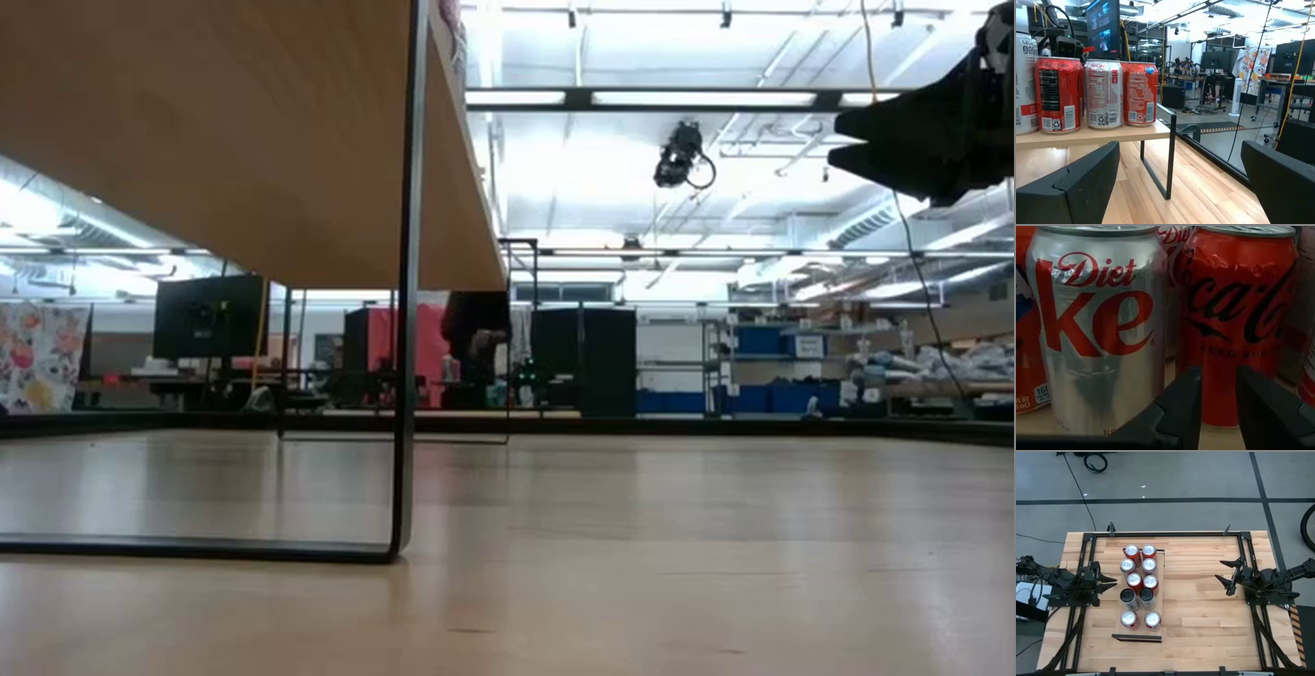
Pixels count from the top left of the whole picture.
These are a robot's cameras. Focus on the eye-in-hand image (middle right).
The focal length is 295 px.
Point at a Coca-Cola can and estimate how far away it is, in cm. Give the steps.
Pixel: (1238, 317)
Edge pixels: (1181, 315), (1279, 328)
Apparent size = √((1279 − 1181)² + (328 − 315)²) = 99 px
Physical size ≈ 5.4 cm
Depth = focal length × physical size ÷ apparent size = 295 × 5.4 ÷ 99 = 16.1 cm
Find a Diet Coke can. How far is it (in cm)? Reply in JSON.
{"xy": [1103, 317], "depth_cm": 12.3}
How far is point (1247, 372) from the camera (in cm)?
9.7
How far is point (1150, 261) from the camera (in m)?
0.12
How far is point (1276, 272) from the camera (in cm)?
14.1
